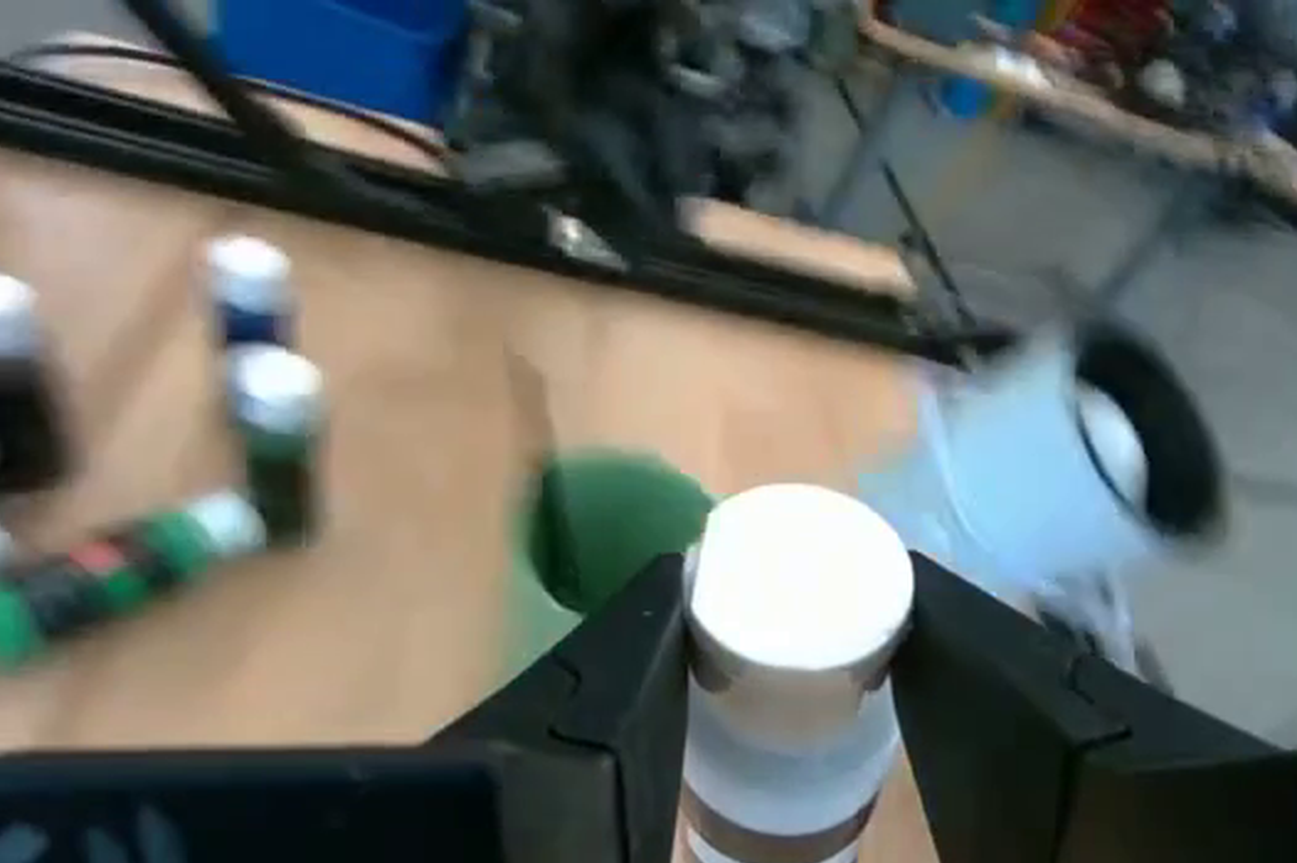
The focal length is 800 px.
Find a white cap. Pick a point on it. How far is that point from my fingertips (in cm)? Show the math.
Where the fingertips would meet: at (781, 584), depth ≈ 10.9 cm
White cap: at (247, 262), depth ≈ 35.9 cm
Ahead = object depth − fingertip depth = 35.9 − 10.9 = 25.0 cm
Right of the fingertips ≈ -21.8 cm
Down from the fingertips ≈ -10.3 cm
Total distance = √(ahead² + right² + down²) = √(25.0² + (-21.8)² + (-10.3)²) = 34.7 cm
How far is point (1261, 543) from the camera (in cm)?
223.0
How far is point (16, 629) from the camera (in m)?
0.288
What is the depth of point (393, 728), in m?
0.333
